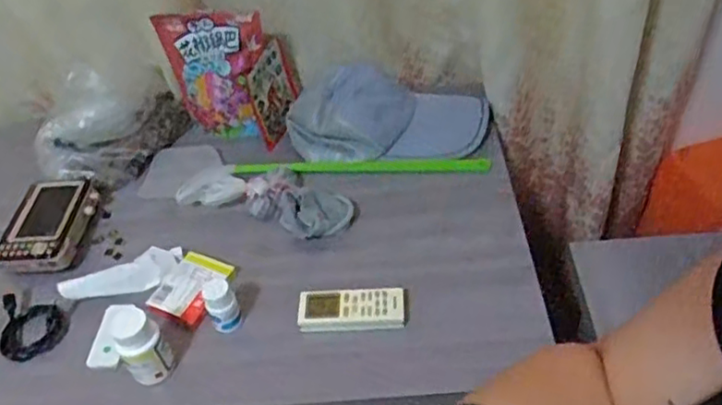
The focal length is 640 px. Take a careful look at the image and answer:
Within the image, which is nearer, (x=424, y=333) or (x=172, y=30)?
(x=424, y=333)

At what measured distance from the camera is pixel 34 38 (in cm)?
94.1

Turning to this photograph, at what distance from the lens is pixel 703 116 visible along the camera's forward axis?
3.444 ft

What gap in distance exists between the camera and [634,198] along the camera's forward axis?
109.1 cm

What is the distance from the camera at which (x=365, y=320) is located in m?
0.726

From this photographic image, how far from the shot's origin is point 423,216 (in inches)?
33.14

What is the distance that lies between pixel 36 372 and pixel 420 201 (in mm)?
511

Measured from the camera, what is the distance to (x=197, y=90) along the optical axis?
951mm

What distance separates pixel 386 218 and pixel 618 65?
35.2 centimetres

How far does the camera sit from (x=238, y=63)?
36.52 inches

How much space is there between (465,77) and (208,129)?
1.397 feet

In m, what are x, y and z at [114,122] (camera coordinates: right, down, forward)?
(-0.345, -0.113, 0.901)

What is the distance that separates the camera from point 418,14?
0.996m

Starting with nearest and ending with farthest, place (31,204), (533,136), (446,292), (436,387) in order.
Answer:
(436,387)
(446,292)
(31,204)
(533,136)

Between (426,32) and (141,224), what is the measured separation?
52.5 cm

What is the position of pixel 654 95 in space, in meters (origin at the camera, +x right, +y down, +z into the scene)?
(0.429, -0.157, 0.935)

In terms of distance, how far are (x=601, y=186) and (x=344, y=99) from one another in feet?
1.314

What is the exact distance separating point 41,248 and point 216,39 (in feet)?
1.188

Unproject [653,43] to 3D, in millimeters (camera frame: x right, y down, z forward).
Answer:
(385, -209, 843)

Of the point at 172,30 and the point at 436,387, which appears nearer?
the point at 436,387

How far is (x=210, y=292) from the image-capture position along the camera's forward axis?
0.713 meters

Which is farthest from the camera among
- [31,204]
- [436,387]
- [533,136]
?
[533,136]

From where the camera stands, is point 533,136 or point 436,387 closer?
point 436,387
